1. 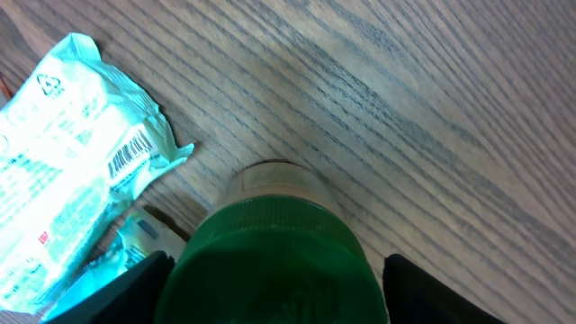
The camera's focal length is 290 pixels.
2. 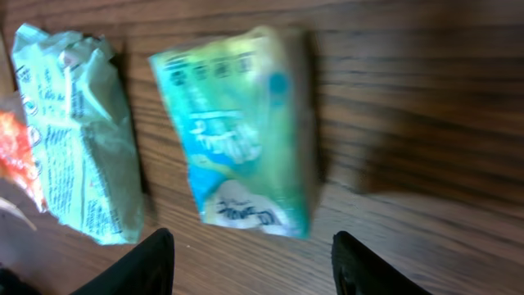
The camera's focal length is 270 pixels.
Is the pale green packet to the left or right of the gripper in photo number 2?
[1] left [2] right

1

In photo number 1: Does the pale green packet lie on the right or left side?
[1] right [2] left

2

